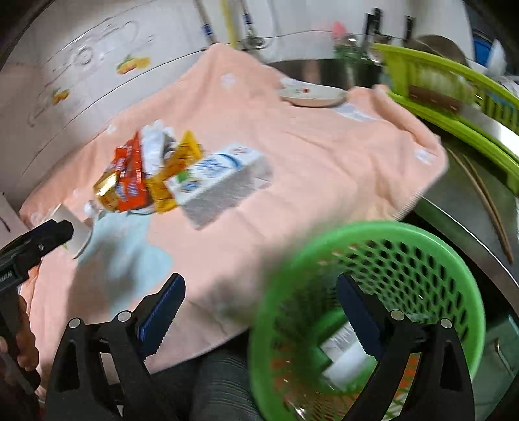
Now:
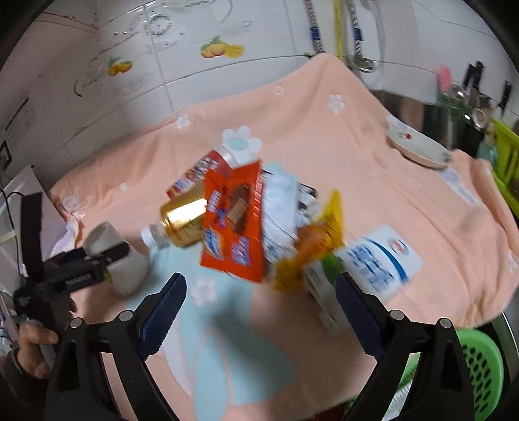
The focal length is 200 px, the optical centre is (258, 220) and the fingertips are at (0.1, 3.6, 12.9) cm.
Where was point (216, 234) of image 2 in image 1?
[121, 184]
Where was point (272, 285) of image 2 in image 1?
[158, 208]
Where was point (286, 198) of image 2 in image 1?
[156, 145]
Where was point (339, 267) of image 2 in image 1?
[186, 174]
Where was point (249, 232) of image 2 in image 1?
[135, 172]
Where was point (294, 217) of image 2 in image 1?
[162, 154]
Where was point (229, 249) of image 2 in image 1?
[127, 189]
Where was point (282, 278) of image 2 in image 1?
[161, 197]
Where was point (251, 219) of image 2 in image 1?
[135, 164]
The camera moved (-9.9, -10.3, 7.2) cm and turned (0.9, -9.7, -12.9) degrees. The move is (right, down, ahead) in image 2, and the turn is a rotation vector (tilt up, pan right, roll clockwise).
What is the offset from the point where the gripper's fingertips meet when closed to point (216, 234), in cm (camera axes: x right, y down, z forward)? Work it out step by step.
In image 1: (121, 184)
Lens distortion: too large to triangulate
Estimated depth ~ 19.9 cm
Right of the camera = (x - centre x) * depth / focal length = (216 - 258) * 19.9 / 200 = -4.2 cm
Down from the camera = (y - centre y) * depth / focal length = (234 - 220) * 19.9 / 200 = 1.4 cm
Offset = (right, down, depth) - fingertips = (-4.2, 1.4, 19.9) - (0.1, 3.6, 12.9) = (-4.3, -2.2, 7.0) cm
Between the fingers? no
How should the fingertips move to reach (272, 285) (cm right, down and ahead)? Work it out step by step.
In image 1: (158, 208)
Lens distortion: small
With the camera's turn undone = (158, 208) rotated by (-0.9, 9.7, 12.9) degrees = (202, 195)
Parallax in y = 195 - 285 = -90 px
Pixels from centre = 195 - 220 = -25 px
Depth = (focal length * move down - pixels from centre * move ahead) / parallax = (200 * (-10.3) - (-25) * 7.2) / (-90) = (-2060 - (-180)) / (-90) = -1880 / (-90) = 20.9 cm
Right of the camera ~ 1.5 cm
Down from the camera ~ 7.1 cm
Offset = (right, down, depth) - fingertips = (1.5, 7.1, 20.9) - (0.1, 3.6, 12.9) = (1.4, 3.5, 8.0) cm
Between the fingers? no
